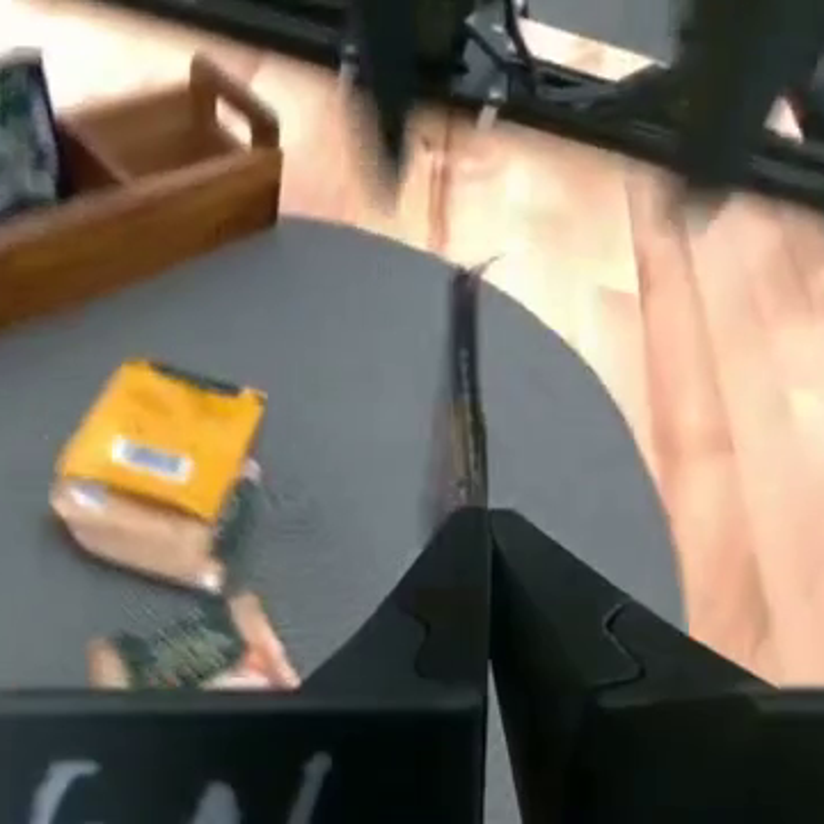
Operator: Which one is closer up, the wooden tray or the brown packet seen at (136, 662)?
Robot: The brown packet.
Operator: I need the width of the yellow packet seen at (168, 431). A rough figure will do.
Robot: 7 cm.
